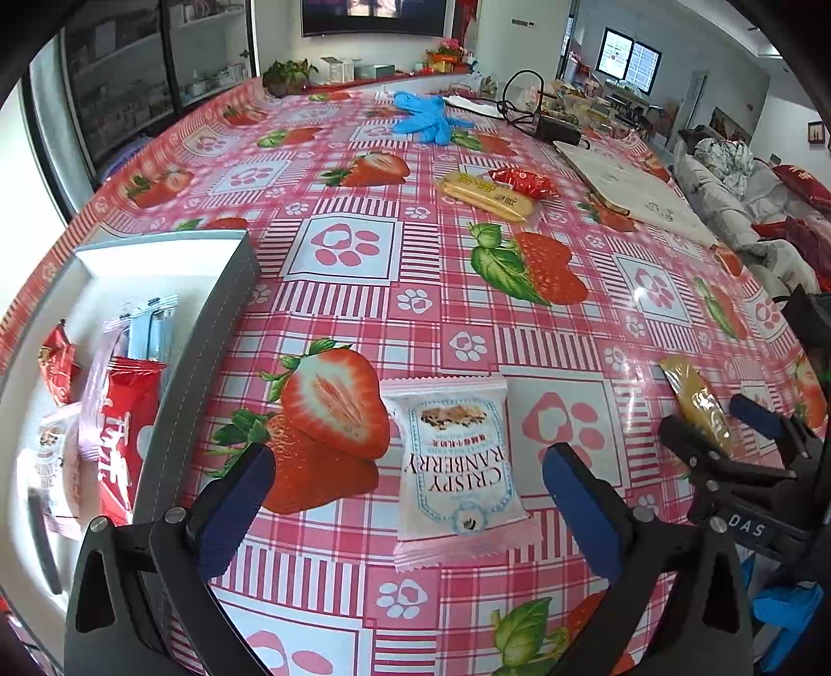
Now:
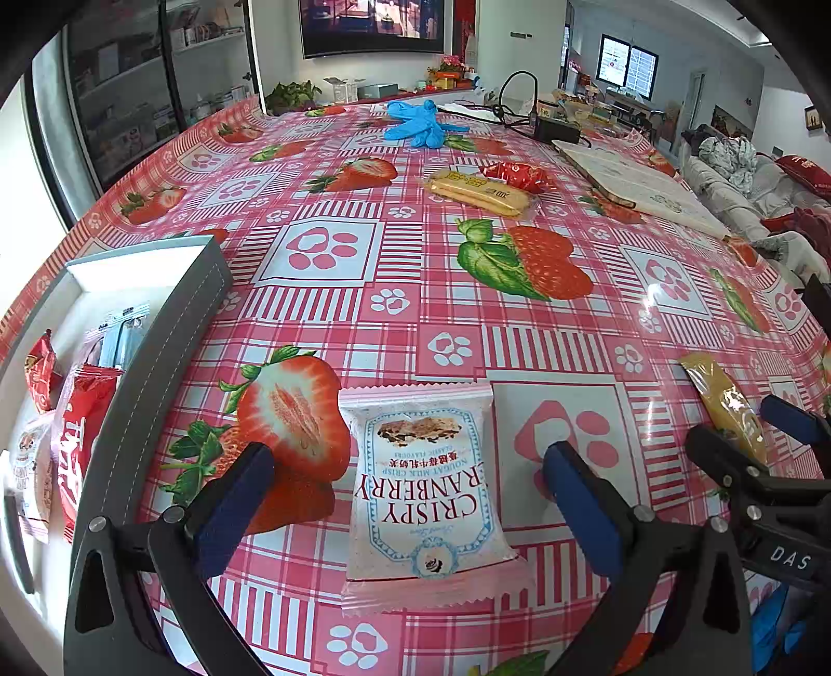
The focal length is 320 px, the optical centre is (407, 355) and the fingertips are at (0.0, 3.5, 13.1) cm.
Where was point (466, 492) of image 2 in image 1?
[493, 465]
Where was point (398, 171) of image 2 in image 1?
[410, 168]
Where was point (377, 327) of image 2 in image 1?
[405, 325]
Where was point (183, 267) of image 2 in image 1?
[221, 264]
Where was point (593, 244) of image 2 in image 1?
[589, 252]
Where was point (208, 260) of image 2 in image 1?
[242, 256]
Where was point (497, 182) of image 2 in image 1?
[504, 188]
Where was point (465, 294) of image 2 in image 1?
[479, 297]
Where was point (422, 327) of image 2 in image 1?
[444, 326]
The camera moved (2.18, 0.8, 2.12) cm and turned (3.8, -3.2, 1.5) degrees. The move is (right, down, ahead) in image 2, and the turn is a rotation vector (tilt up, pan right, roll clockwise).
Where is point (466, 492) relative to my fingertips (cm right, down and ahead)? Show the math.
Same point in image 1: (493, 465)
Lens distortion: too large to triangulate
Depth ≈ 8.4 cm
Right of the camera ≈ 1.7 cm
Down from the camera ≈ 3.9 cm
Offset = (right, down, depth) - fingertips = (1.7, 3.9, 8.4) - (0.0, 3.5, 13.1) = (1.7, 0.4, -4.7) cm
Between the fingers? maybe
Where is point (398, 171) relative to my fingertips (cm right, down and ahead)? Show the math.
Same point in image 1: (410, 168)
Lens distortion: large, but it mostly cancels out here
With the camera's turn undone = (410, 168) rotated by (-3.8, 3.2, -1.5) degrees = (423, 195)
Parallax in x = 423 - 398 = 25 px
Pixels from centre = 423 - 407 = 16 px
Depth = (focal length · move right - pixels from centre · move ahead) / parallax = (320 · 2.18 - 16 · 2.12) / 25 = (697.6 - 33.92) / 25 = 663.68 / 25 = 26.5 cm
Right of the camera ≈ -0.8 cm
Down from the camera ≈ -17.2 cm
Offset = (right, down, depth) - fingertips = (-0.8, -17.2, 26.5) - (0.0, 3.5, 13.1) = (-0.8, -20.7, 13.4) cm
Between the fingers? no
